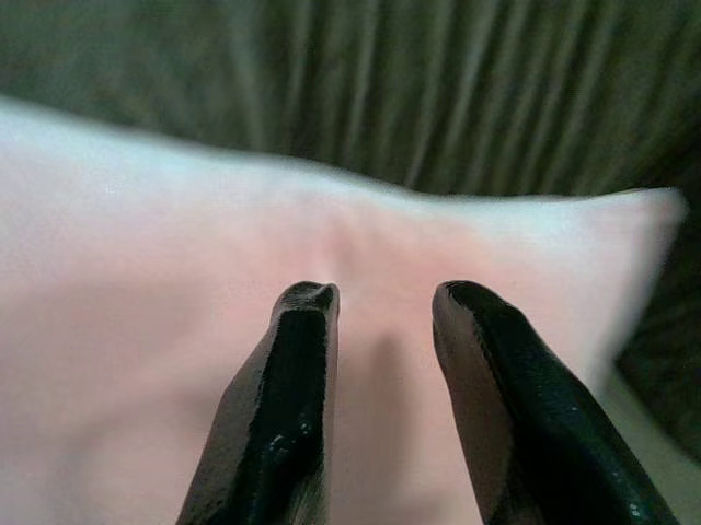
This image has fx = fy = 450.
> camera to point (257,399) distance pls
Approximately 6.0 centimetres.
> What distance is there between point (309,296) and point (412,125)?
About 33.7 centimetres, straight-line.
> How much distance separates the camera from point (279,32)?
Roughly 33.7 centimetres.
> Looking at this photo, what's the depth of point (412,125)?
About 39.1 centimetres.
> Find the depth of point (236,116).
Point (236,116) sits about 35.0 centimetres away.
